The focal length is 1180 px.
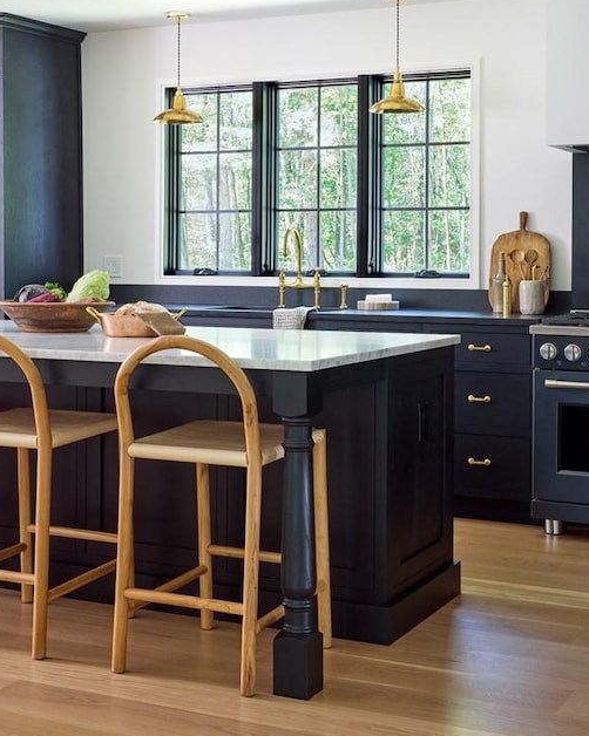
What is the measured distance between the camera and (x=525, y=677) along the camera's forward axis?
3219mm

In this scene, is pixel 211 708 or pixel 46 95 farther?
pixel 46 95

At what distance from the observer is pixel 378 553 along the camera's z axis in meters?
3.50

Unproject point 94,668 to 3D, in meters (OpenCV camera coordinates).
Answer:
(-0.55, 0.83, 3.28)

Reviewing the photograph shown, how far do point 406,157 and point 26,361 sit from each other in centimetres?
328

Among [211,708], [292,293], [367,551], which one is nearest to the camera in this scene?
[211,708]

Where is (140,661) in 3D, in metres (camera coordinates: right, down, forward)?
(-0.43, 0.83, 3.34)

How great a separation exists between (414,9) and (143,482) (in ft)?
10.4

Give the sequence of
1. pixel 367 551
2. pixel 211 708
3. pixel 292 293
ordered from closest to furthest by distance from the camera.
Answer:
pixel 211 708
pixel 367 551
pixel 292 293

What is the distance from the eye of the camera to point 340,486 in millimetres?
3550

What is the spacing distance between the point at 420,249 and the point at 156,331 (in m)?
2.75

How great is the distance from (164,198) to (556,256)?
2.27 metres

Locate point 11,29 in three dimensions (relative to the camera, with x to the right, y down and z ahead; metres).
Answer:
(-1.51, -1.80, 6.25)

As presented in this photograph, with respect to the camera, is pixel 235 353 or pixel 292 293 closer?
pixel 235 353

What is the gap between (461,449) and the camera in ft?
17.5

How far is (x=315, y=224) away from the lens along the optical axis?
6.36 m

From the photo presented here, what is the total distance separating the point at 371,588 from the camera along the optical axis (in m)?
3.52

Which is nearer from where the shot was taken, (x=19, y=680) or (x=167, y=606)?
(x=19, y=680)

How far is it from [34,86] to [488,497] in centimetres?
334

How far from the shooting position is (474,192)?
5836 mm

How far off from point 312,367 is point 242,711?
2.89 ft

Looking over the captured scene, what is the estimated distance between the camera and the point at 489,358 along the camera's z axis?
526 cm

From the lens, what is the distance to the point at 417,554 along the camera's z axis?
3731 millimetres
